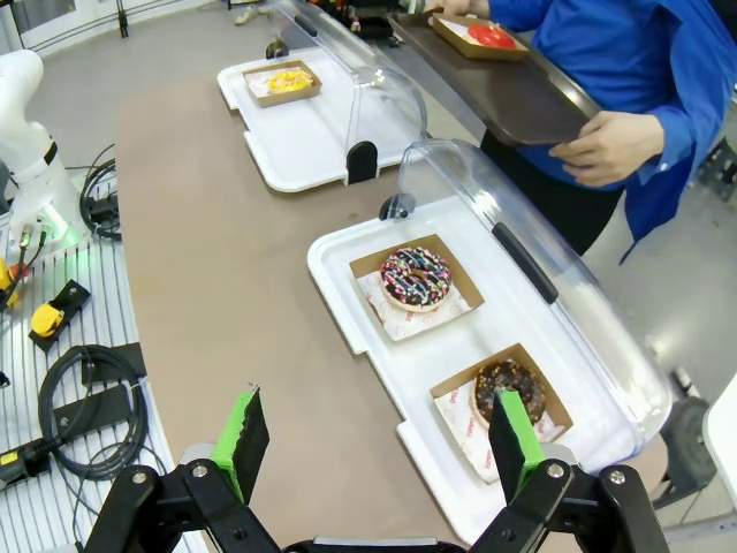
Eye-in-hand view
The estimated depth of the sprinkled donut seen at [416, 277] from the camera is 0.539 m.
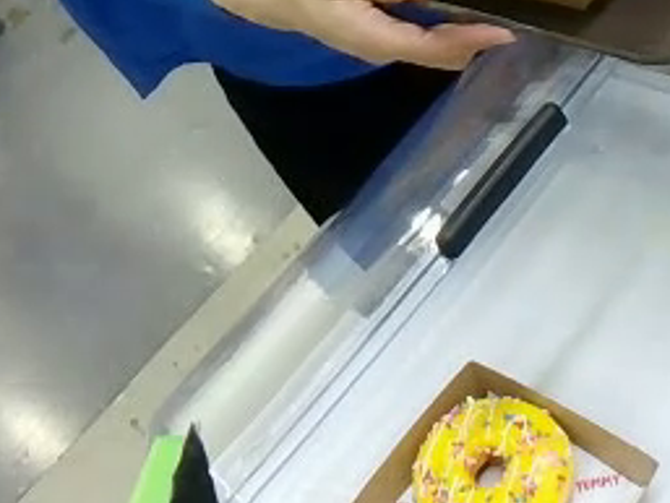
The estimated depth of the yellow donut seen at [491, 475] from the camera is 0.530 m.
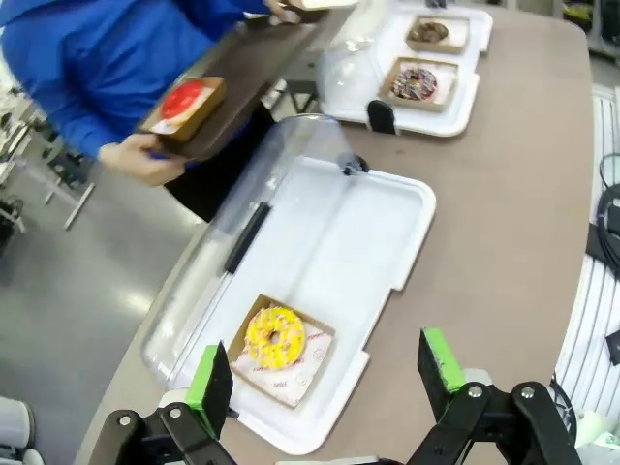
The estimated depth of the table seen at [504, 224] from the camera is 0.483 m.
